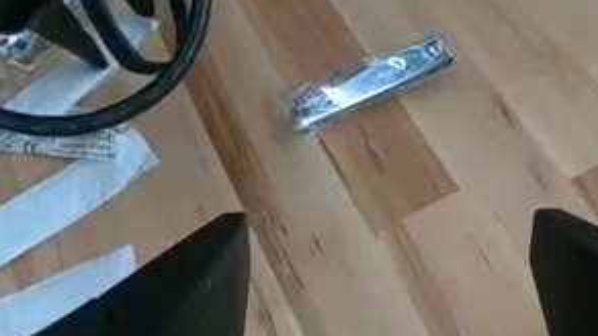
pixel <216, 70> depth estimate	0.334 m
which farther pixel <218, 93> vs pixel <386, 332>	pixel <218, 93>
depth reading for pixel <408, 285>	0.272 m
